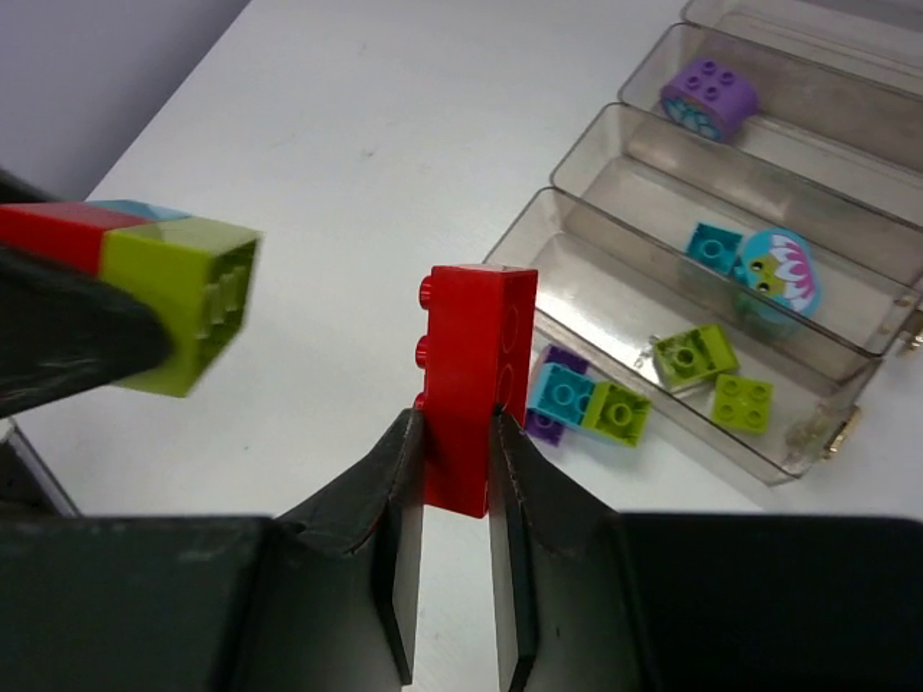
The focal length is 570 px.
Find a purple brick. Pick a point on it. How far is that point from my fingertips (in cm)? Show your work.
Where the fingertips would meet: pixel (456, 423), depth ≈ 14.9 cm
Purple brick: pixel (707, 100), depth ≈ 40.3 cm
Forward = object depth − fingertip depth = 40.3 − 14.9 = 25.4 cm
Right of the fingertips ≈ 18.0 cm
Down from the fingertips ≈ -19.5 cm
Distance = √(forward² + right² + down²) = √(25.4² + 18.0² + (-19.5)²) = 36.7 cm
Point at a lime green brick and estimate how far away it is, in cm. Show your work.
Location: (616, 411)
Opposite edges: (588, 402), (645, 424)
Size in the image = √((645 − 588)² + (424 − 402)²) = 61 px
Actual size ≈ 3.8 cm
Depth = focal length × actual size ÷ size in the image = 570 × 3.8 ÷ 61 = 35.5 cm
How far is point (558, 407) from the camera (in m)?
0.370
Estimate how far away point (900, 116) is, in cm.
36.0
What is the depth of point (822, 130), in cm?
40.5
